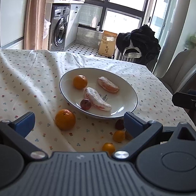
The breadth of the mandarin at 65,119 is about 4 cm.
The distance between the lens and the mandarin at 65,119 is 27 cm.
